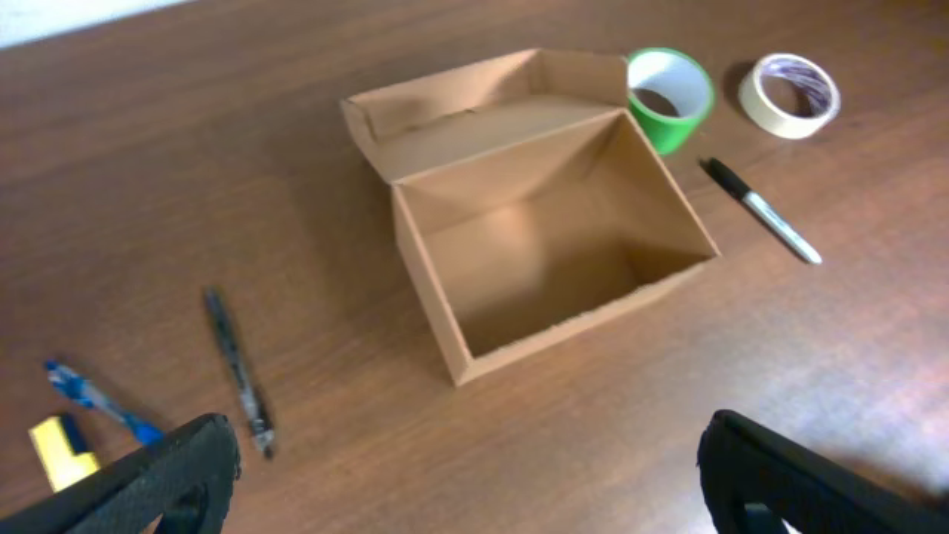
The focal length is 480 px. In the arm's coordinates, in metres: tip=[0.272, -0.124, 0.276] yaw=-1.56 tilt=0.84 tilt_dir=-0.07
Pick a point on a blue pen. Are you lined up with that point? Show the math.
Blue pen: pixel (74, 386)
Where the gripper would land if lowered vertically: (441, 454)
Offset right in the image ≈ -0.271 m
Offset up in the image ≈ 0.043 m
Image right, in the arm's axes = (cos(yaw), sin(yaw)) = (cos(-1.56), sin(-1.56)) = (0.011, -1.000)
Image up, in the arm's axes = (-sin(yaw), cos(yaw)) = (1.000, 0.011)
Move = offset right × image right + offset up × image up = -0.271 × (0.011, -1.000) + 0.043 × (1.000, 0.011) = (0.040, 0.271) m
New position = tip + move = (0.272, -0.124) + (0.040, 0.271) = (0.312, 0.147) m
Distance to move = √(0.040² + 0.271²) = 0.274 m
Lined up (within 0.02 m)? 0.274 ≥ 0.02, so no
